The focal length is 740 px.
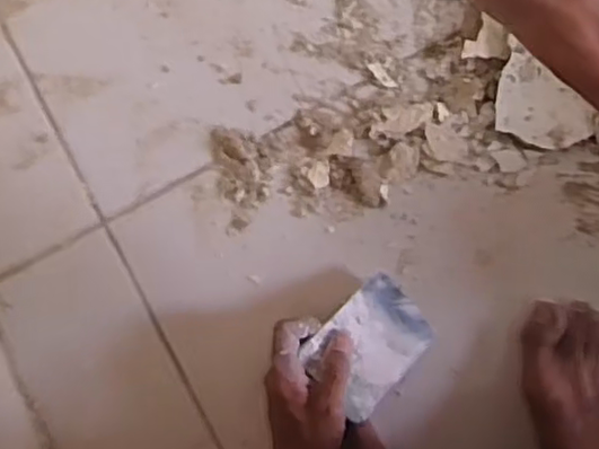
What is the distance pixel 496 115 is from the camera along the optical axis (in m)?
0.603

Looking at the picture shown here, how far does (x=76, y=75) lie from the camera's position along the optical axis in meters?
0.654

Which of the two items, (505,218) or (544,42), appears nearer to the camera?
(544,42)

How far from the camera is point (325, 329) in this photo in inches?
23.66

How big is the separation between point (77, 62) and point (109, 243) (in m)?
0.160

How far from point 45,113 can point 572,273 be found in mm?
476

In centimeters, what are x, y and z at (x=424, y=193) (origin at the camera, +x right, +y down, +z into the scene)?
(10.6, -2.6, 62.4)

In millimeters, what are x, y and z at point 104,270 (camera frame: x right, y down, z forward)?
(-172, 40, 664)

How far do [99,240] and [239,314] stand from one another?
0.457ft

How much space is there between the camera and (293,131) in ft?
2.073

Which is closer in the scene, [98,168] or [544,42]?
[544,42]

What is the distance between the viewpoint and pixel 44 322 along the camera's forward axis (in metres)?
0.676

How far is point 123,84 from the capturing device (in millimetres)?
650

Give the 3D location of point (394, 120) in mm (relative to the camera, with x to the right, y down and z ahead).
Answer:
(80, -88, 621)

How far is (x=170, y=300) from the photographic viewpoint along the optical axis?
655 millimetres

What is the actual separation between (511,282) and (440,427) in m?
0.138

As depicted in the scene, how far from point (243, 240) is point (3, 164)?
22.3 cm

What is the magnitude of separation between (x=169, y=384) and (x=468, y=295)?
0.911ft

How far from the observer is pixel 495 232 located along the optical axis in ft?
2.031

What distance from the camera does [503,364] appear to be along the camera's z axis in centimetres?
62.4
